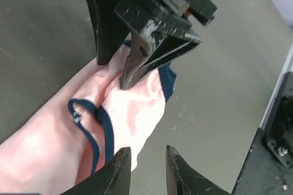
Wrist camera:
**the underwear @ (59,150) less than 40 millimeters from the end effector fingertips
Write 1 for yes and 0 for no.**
0

